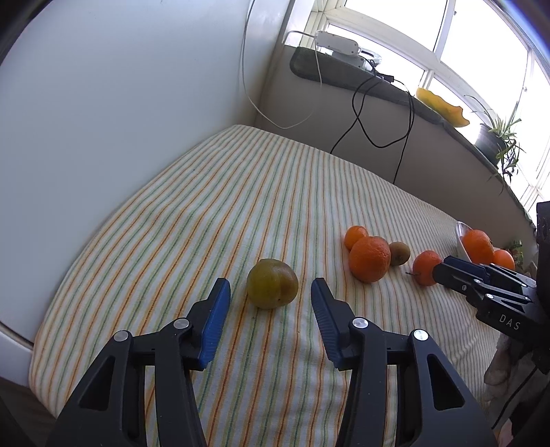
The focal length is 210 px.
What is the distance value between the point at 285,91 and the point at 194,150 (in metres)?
0.333

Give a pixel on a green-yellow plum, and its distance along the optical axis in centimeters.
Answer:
(272, 283), 11.7 centimeters

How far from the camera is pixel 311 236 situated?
0.191 m

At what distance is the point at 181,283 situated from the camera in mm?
126

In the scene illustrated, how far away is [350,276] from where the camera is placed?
167mm

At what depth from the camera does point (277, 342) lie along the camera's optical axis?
0.371 feet

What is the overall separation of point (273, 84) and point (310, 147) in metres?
0.242

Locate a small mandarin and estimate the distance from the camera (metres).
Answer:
[425,267], 0.169 metres

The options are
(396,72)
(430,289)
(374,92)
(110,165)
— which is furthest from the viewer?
(396,72)

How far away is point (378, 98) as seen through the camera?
0.390 metres

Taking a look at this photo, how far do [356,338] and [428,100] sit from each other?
67.1 centimetres

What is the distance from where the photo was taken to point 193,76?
0.592 ft

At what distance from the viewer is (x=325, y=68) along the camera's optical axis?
0.381m

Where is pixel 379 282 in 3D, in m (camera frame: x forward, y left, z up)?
(0.169, -0.099, -0.049)

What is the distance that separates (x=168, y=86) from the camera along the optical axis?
0.153 metres

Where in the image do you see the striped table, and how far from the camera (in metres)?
(240, 192), 0.211 metres

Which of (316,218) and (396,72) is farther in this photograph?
(396,72)

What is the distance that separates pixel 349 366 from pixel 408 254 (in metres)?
0.167

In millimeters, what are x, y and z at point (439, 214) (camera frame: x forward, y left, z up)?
(333, -350, 28)

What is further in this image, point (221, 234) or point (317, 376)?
point (221, 234)
